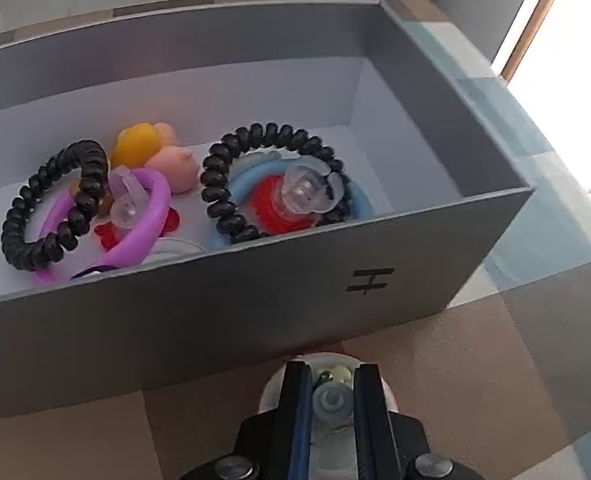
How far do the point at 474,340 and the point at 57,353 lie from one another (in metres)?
0.127

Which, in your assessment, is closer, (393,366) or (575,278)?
(393,366)

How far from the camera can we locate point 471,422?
5.08 inches

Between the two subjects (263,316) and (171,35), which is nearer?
(263,316)

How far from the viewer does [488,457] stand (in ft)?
0.402

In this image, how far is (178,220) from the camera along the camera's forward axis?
0.514 feet

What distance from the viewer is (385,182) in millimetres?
175

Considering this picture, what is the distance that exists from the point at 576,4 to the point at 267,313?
0.418m

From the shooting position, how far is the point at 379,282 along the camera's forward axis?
11.4 cm

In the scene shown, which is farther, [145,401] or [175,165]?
[175,165]

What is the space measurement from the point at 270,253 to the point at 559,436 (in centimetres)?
12.0

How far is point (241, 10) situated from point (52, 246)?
0.096 metres

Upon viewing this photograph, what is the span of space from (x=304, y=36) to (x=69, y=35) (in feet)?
0.268

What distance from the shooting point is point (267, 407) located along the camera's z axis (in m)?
0.124

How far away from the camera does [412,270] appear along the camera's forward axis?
0.114 m

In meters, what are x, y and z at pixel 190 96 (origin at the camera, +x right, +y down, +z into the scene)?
(-0.039, -0.053, 0.162)

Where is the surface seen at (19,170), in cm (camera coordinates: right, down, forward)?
(-10.9, -2.9, 15.7)

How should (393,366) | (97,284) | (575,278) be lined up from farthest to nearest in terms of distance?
(575,278)
(393,366)
(97,284)

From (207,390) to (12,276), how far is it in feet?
0.265

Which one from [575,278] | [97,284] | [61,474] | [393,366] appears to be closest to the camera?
[97,284]

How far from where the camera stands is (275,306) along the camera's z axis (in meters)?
0.106

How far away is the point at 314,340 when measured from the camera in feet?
0.437

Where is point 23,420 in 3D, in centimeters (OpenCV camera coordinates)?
(-8.4, 5.3, 11.4)
